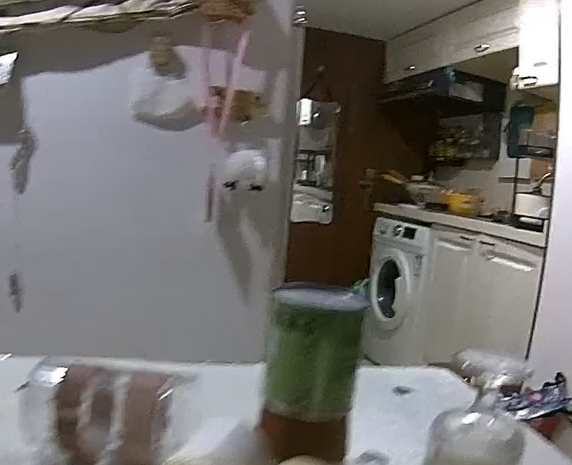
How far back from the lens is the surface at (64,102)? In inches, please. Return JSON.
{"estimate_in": 45.6}
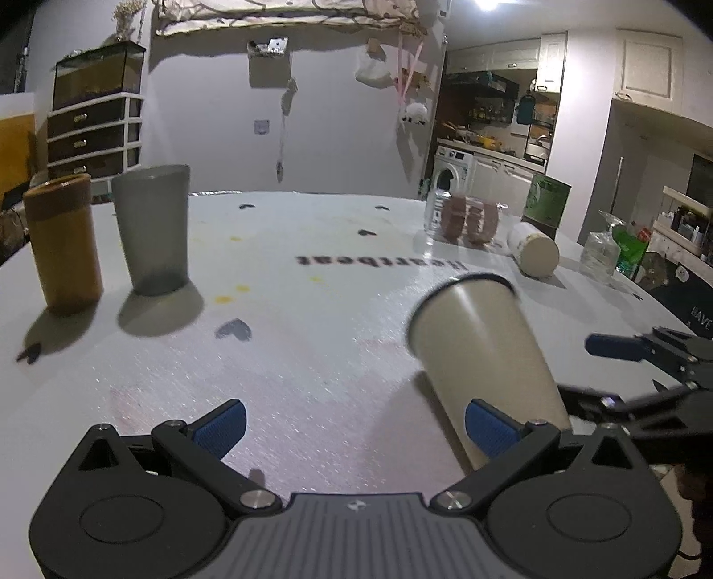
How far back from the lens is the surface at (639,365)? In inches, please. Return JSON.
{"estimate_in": 11.0}
